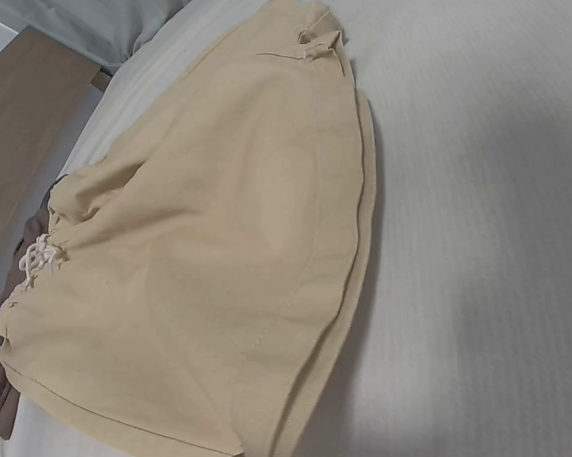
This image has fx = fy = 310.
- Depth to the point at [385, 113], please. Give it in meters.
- 0.149 meters
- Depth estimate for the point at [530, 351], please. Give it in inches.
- 2.8 inches
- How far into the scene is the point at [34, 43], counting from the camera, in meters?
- 1.006 meters
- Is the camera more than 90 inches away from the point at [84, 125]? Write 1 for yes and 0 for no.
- 0
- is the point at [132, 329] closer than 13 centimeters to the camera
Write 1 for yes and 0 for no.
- 0
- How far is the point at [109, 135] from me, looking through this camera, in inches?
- 24.1 inches
